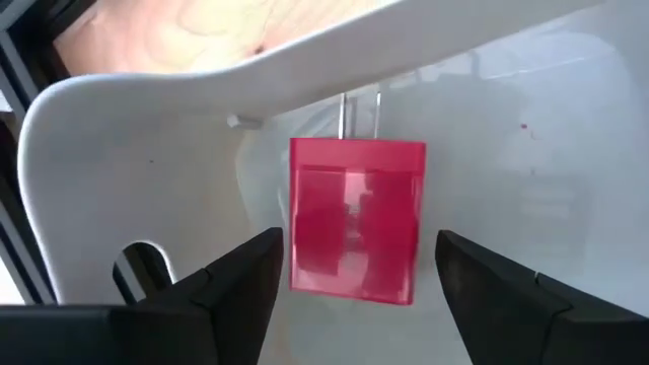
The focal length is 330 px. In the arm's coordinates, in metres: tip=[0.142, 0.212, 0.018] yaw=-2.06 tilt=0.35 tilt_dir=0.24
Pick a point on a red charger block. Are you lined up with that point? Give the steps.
Red charger block: pixel (355, 217)
Going straight down, the gripper lands at: (357, 242)
Offset right in the image ≈ 0.000 m
Offset up in the image ≈ 0.009 m
Image right, in the arm's axes = (cos(yaw), sin(yaw)) = (cos(-2.06), sin(-2.06)) = (-0.470, -0.883)
Image up, in the arm's axes = (-sin(yaw), cos(yaw)) = (0.883, -0.470)
Move = offset right × image right + offset up × image up = 0.000 × (-0.470, -0.883) + 0.009 × (0.883, -0.470) = (0.008, -0.004) m
Goal = tip + move = (0.142, 0.212) + (0.008, -0.004) = (0.150, 0.208) m
Length of the move = √(0.008² + (-0.004)²) = 0.009 m
Lined up (within 0.02 m)? 0.009 < 0.02, so yes
